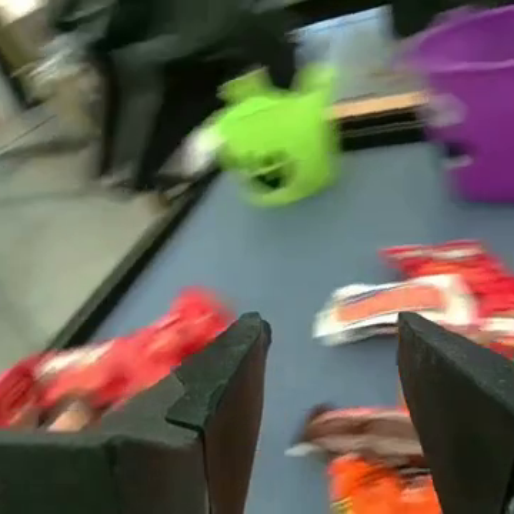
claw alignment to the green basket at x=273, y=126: Left 25 mm / up 25 mm
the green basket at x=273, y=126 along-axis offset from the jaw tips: 372 mm
